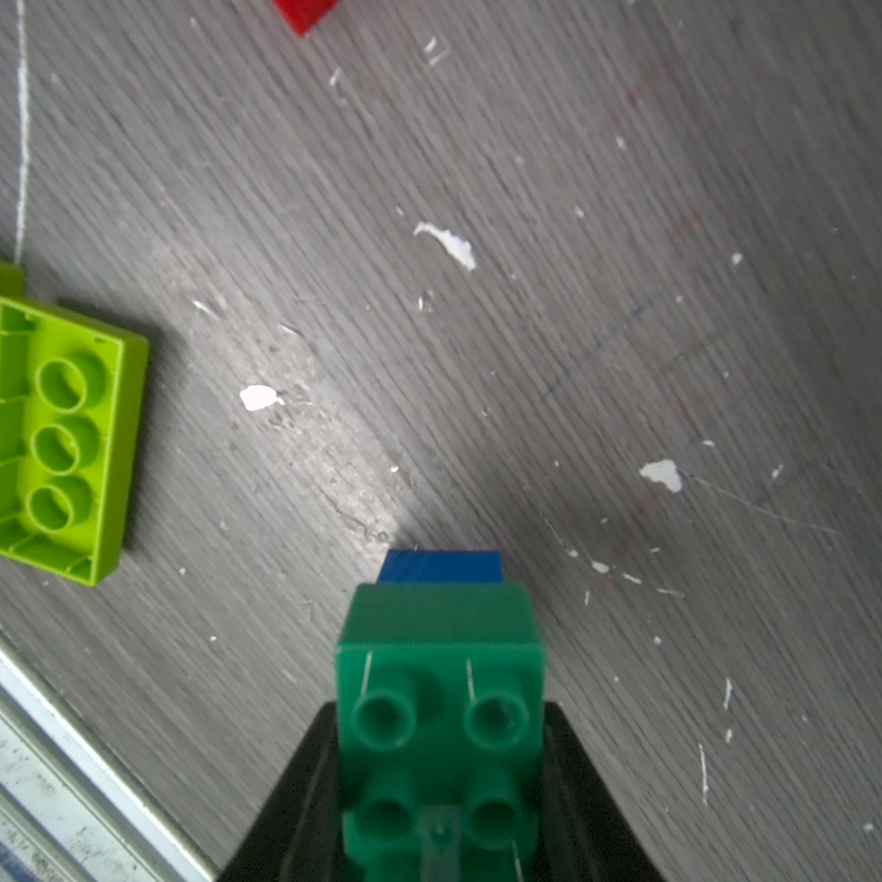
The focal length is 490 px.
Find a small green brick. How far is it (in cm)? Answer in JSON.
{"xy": [66, 365], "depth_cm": 12.4}
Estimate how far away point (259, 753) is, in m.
0.159
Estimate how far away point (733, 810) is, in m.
0.148
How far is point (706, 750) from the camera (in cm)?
14.4
